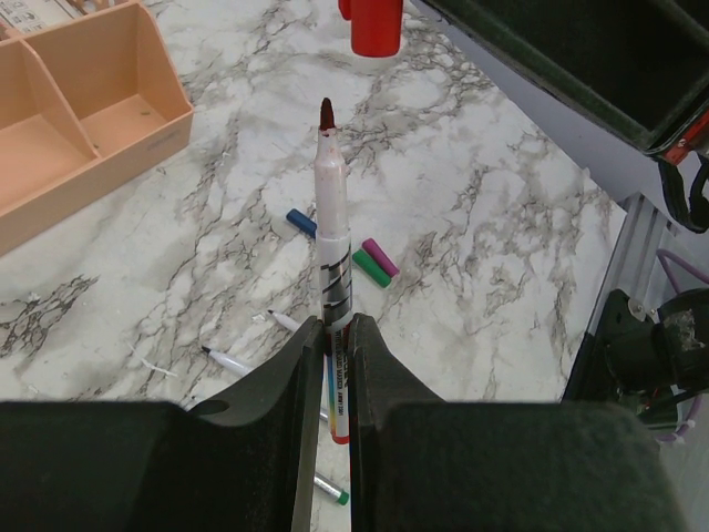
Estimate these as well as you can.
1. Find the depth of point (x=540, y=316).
47 cm from the camera.
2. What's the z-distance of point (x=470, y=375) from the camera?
40 cm.
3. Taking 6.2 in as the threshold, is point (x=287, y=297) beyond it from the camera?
yes
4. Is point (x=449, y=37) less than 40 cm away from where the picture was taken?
no
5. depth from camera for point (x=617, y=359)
46 cm.
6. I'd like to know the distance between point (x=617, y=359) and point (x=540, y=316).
About 9 cm.
